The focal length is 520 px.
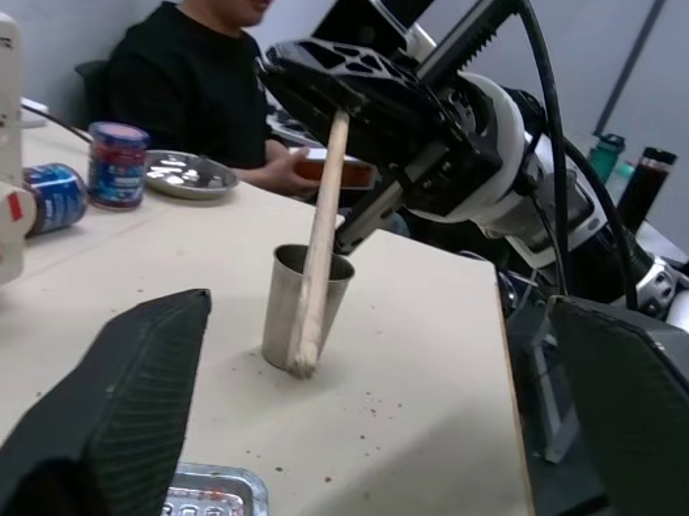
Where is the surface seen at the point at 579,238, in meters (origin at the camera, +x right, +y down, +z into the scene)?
(0.139, -0.012, 0.303)

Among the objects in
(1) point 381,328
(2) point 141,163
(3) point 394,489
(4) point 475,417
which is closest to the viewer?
(3) point 394,489

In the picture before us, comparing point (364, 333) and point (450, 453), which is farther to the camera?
point (364, 333)

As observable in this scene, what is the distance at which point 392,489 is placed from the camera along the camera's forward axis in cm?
31.2

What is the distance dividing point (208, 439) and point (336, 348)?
0.526 ft

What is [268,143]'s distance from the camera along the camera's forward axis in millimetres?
1118

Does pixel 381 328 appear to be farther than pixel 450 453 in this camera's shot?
Yes

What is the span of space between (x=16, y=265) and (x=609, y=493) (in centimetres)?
37.3

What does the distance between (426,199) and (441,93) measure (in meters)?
0.046

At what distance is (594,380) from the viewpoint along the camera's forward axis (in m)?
0.084

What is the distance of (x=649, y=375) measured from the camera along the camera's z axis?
0.070 m

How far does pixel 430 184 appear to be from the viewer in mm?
223

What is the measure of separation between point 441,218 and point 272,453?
17.6 cm

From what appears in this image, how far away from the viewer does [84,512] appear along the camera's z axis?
0.061 m

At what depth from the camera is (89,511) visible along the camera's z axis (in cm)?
6.2

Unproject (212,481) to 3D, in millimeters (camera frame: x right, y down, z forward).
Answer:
(-70, 118, 266)

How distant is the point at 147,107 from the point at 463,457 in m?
0.844

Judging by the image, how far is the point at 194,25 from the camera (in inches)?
38.88

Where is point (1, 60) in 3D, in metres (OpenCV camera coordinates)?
(-0.186, -0.107, 0.280)

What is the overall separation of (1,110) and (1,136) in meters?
0.015

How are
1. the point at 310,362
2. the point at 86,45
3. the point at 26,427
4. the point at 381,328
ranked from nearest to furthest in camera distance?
the point at 26,427 < the point at 310,362 < the point at 381,328 < the point at 86,45

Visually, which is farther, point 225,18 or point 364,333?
point 225,18

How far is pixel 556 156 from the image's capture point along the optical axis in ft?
0.842
